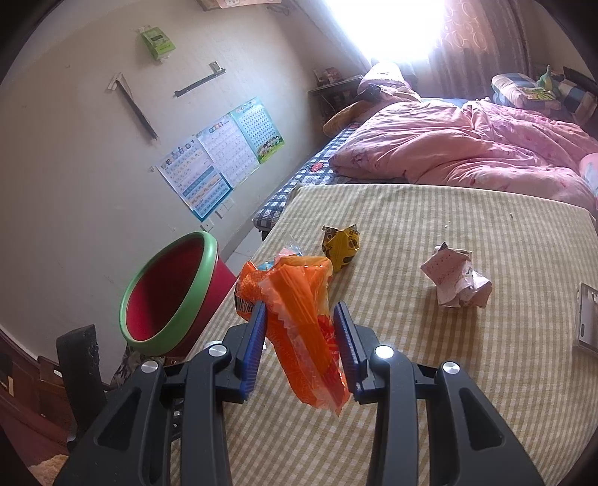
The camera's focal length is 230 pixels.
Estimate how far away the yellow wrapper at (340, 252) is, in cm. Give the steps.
True size ≈ 4.6 cm
Edge pixels: (340, 230), (341, 269)
Size in pixels = √((341 - 340)² + (269 - 230)²) = 39 px
Depth = focal length × true size / size in pixels = 230 × 4.6 / 39 = 27.1 cm
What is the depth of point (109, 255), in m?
1.165
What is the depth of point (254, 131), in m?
1.874
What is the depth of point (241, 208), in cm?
194.0
